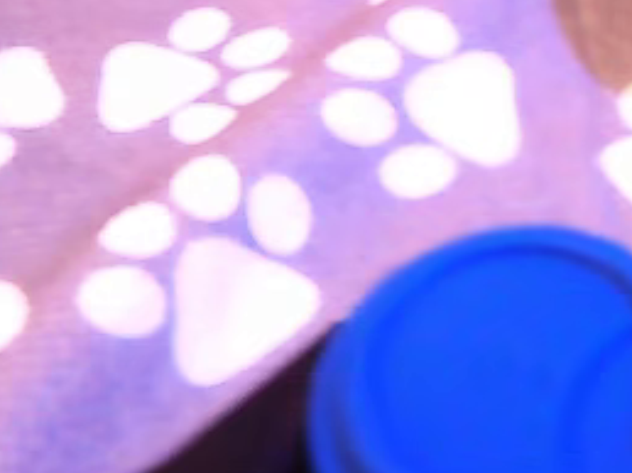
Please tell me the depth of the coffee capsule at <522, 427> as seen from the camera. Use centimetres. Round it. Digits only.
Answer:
9
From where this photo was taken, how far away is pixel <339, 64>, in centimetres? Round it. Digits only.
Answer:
17
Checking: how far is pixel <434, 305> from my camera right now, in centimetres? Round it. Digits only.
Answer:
10
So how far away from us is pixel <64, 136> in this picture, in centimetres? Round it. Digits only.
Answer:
18
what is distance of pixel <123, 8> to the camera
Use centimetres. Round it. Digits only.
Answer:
20
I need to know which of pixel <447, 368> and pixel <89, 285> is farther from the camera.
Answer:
pixel <89, 285>
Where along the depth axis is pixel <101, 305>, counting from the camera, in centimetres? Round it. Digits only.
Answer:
15
